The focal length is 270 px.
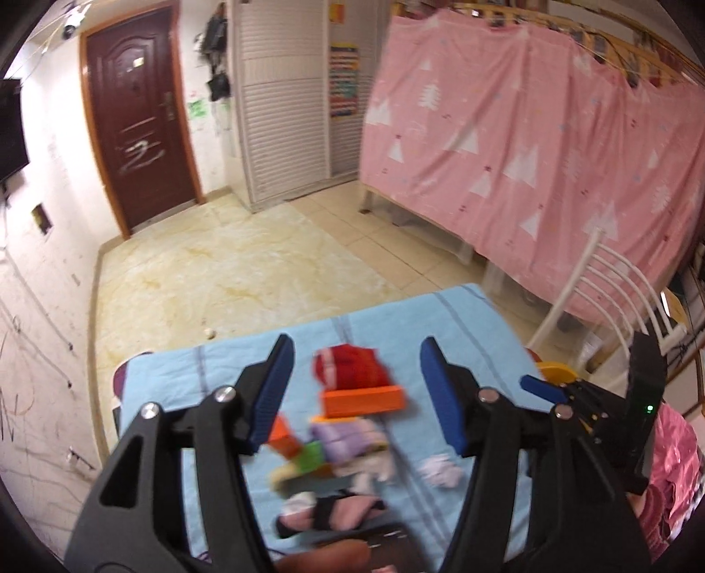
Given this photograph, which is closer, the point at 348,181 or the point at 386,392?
the point at 386,392

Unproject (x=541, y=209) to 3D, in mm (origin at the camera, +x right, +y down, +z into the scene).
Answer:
(888, -334, 1060)

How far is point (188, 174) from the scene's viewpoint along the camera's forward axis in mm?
2006

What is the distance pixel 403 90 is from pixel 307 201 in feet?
4.006

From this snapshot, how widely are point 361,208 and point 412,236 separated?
47.2 cm

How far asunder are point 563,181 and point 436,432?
4.239ft

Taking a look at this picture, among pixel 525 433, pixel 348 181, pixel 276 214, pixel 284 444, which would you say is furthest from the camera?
pixel 348 181

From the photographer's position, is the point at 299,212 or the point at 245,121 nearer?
the point at 245,121

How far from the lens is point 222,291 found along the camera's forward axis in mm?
1438

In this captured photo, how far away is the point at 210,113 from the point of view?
5.829ft

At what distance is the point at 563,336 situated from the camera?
4.058ft

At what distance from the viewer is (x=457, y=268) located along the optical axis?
5.381 ft

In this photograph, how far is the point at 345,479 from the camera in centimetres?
22.4

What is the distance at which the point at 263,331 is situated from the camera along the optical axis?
4.152 feet

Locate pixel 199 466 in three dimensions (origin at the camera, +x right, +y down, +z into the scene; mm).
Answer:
(-38, 46, 46)

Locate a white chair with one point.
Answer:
(608, 287)

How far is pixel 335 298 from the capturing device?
1.437 metres

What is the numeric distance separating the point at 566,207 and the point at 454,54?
1010 mm
